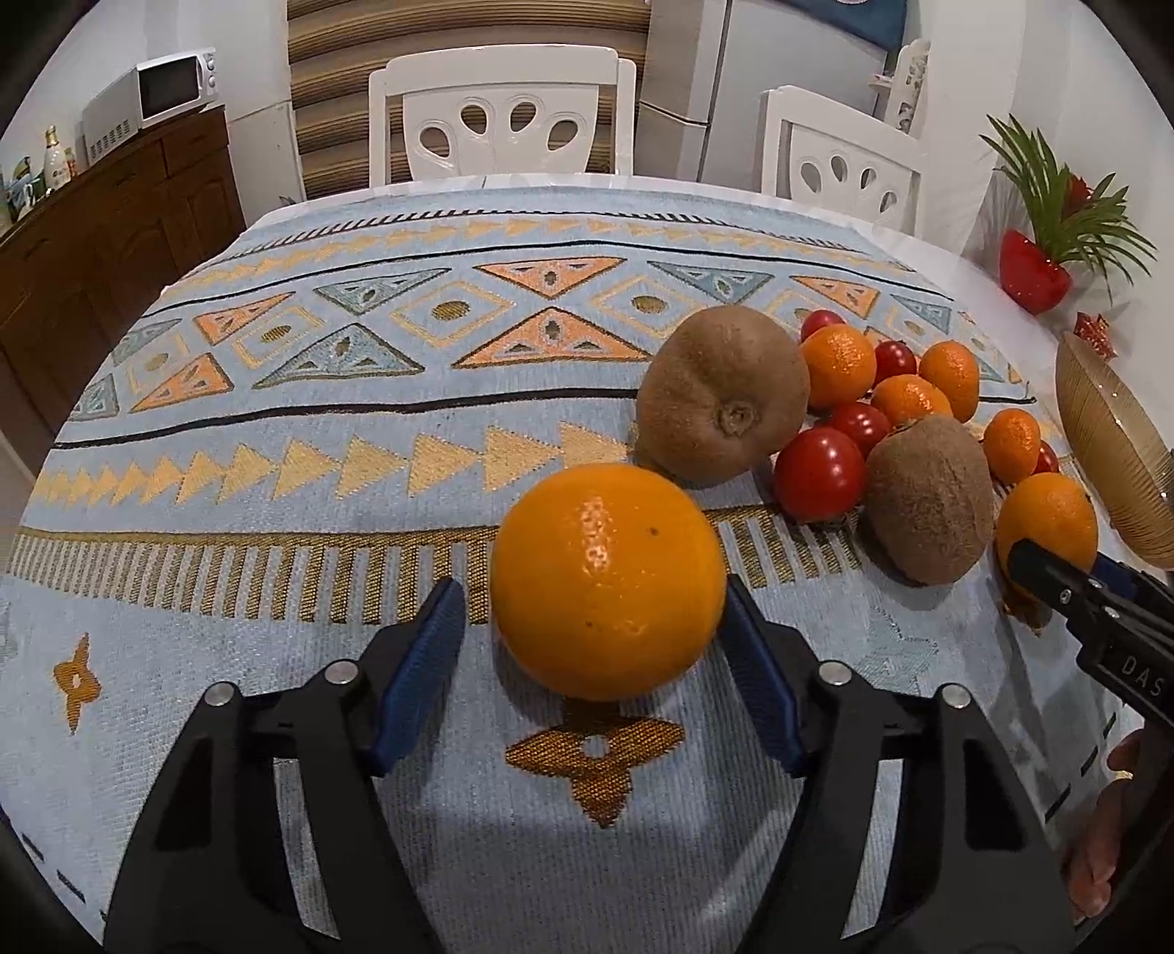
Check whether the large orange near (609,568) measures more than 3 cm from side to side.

yes

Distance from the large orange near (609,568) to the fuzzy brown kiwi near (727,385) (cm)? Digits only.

6.9

